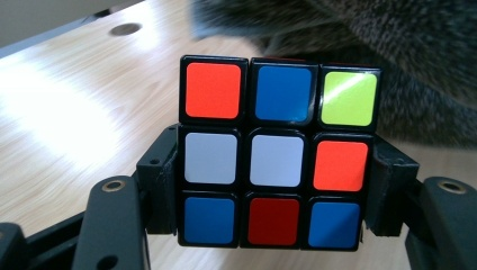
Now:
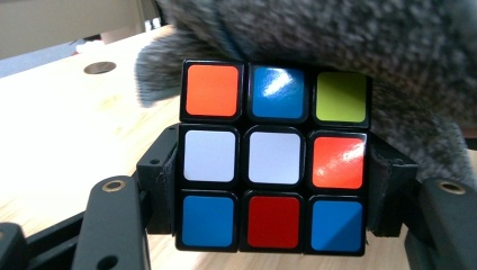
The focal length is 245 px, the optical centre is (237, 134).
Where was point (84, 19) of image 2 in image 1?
out of view
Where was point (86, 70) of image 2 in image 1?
[111, 31]
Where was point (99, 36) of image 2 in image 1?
[109, 10]
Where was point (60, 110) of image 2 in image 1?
[93, 71]
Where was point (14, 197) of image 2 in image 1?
[68, 149]
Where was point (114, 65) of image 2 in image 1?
[138, 27]
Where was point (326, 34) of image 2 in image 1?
moved
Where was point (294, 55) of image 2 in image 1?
moved
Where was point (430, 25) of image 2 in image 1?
moved
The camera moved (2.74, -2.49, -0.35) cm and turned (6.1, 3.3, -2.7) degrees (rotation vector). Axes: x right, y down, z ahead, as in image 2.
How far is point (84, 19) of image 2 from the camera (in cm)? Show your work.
In image 1: out of view, so can't triangulate
Estimated depth: about 142.4 cm
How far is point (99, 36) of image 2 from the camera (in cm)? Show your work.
In image 1: (109, 10)
Lens distortion: small
With the camera's turn undone = (109, 10) rotated by (-6.1, -3.3, 2.7) degrees = (103, 32)
Shift in x = 103 - 99 = 4 px, too small to triangulate
Estimated depth: about 191.6 cm
